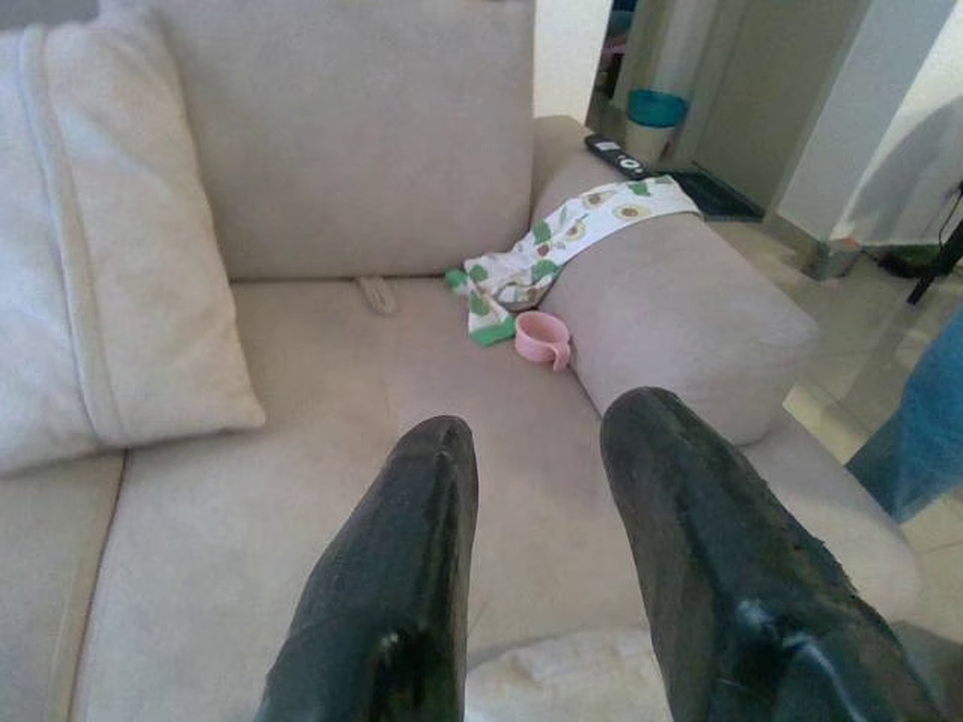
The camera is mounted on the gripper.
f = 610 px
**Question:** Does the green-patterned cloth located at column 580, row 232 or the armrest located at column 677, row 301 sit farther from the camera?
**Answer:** green-patterned cloth

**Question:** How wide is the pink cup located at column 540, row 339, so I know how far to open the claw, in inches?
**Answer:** 3.0

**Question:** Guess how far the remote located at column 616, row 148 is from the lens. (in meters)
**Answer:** 0.993

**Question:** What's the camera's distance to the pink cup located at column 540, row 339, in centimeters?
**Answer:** 83.2

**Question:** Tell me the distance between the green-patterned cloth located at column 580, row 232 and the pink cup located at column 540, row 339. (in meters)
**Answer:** 0.172

